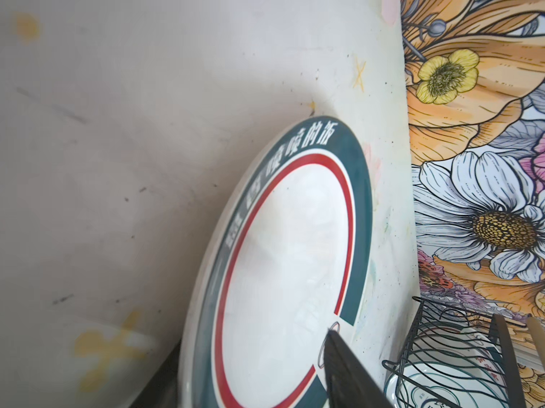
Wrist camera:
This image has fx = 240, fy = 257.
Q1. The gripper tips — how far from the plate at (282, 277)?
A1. 0.040 metres

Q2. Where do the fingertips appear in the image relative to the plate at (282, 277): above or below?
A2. below

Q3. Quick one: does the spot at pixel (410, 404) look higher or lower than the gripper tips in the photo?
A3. lower

